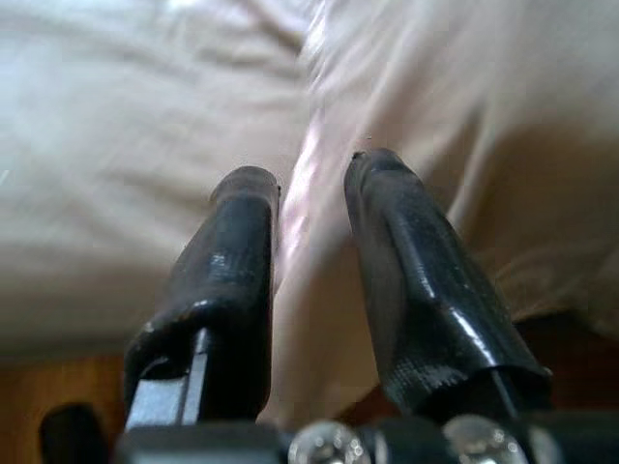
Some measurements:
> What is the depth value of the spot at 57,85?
Maybe 18.3 cm.
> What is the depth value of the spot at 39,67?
Maybe 18.6 cm.
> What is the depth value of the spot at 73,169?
Maybe 17.3 cm.
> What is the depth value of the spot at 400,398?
Maybe 6.6 cm.
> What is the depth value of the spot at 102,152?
Maybe 17.5 cm.
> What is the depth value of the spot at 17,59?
Maybe 18.7 cm.
